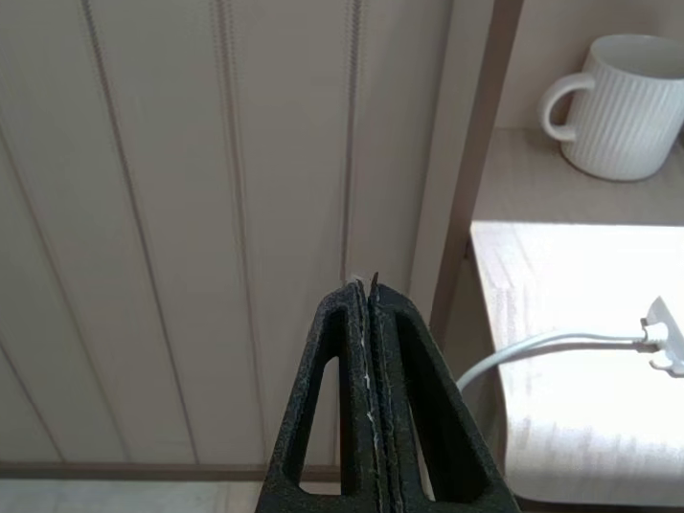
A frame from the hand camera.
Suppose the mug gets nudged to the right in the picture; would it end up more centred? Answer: no
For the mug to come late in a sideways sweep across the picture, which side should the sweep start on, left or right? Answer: left
